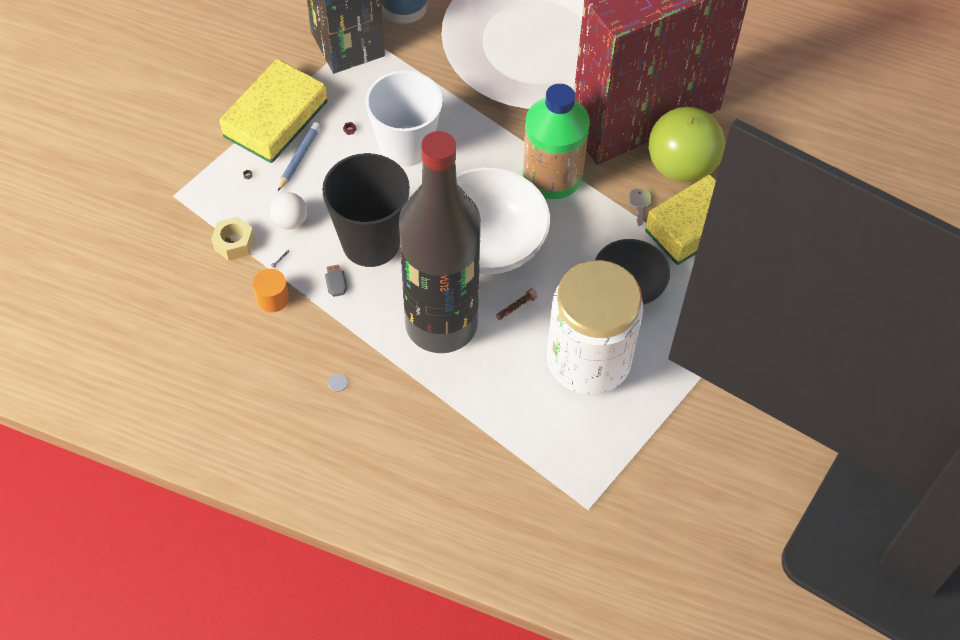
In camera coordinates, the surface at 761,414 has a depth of 1.4 meters.
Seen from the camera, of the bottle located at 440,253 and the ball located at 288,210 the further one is the ball.
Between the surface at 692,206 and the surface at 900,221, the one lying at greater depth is the surface at 692,206.
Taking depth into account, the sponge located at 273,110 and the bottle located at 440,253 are 0.4 meters apart.
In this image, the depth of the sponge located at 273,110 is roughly 1.6 meters.
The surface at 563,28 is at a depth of 1.7 meters.
